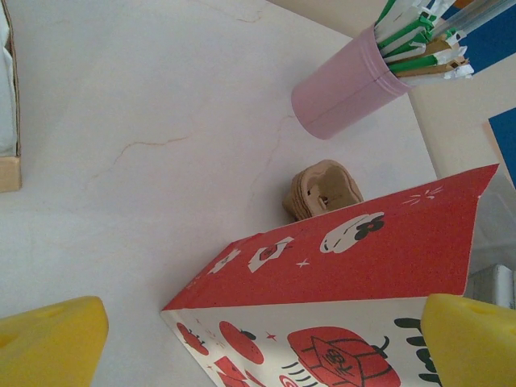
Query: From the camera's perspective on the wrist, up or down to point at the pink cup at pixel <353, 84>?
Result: Up
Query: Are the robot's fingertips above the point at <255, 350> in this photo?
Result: Yes
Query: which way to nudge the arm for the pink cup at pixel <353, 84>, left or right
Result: Right
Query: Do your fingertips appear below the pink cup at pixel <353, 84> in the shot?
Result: Yes
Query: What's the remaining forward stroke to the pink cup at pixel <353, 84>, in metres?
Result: 0.376 meters
